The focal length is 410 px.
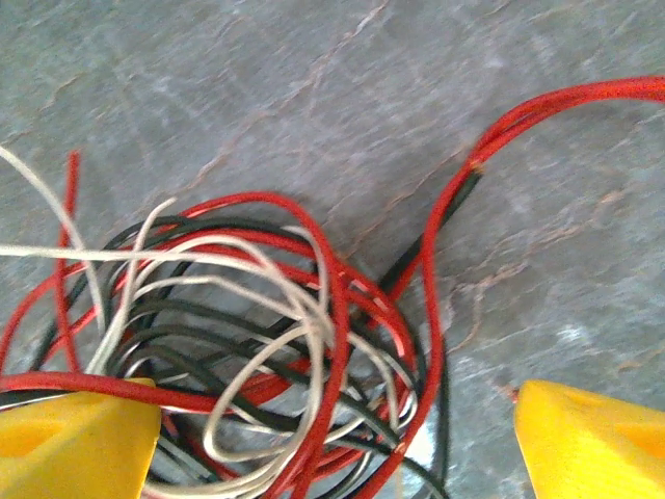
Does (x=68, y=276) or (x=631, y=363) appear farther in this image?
(x=68, y=276)

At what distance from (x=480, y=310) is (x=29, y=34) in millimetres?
181

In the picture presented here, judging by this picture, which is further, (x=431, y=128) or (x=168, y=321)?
(x=168, y=321)

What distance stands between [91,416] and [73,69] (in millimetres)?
126

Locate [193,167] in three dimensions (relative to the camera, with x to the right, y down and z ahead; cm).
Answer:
(-4.9, -2.7, 13.9)

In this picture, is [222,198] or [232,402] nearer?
[232,402]

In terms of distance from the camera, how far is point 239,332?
0.143 meters

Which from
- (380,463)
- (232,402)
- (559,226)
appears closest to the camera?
(232,402)

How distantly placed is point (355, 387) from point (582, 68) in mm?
116

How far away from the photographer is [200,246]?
0.116m

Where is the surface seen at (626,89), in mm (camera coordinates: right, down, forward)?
(79, -43, 110)

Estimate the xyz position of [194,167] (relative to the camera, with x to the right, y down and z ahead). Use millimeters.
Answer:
(-49, -27, 139)

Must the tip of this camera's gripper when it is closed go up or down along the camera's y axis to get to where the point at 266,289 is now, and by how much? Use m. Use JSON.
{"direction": "up", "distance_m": 0.020}

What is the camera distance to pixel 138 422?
8.4cm

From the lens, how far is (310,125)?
0.425 feet

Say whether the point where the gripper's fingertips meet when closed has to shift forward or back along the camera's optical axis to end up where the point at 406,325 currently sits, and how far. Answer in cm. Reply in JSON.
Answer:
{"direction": "forward", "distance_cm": 3.6}

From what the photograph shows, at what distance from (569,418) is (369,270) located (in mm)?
72

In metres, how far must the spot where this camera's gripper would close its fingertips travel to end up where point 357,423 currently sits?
0.042

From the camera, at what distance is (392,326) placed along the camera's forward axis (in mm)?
121

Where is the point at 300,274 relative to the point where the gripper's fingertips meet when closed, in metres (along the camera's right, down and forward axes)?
(-0.010, -0.027, 0.020)

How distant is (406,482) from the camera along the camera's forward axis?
5.57 inches

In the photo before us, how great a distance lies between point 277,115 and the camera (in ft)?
0.429

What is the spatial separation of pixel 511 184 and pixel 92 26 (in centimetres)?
14.8

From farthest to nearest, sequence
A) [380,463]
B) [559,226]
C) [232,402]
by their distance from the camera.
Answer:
1. [380,463]
2. [559,226]
3. [232,402]

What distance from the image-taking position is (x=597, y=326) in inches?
4.83

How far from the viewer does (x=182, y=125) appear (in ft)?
0.450

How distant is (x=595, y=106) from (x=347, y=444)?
0.121 m
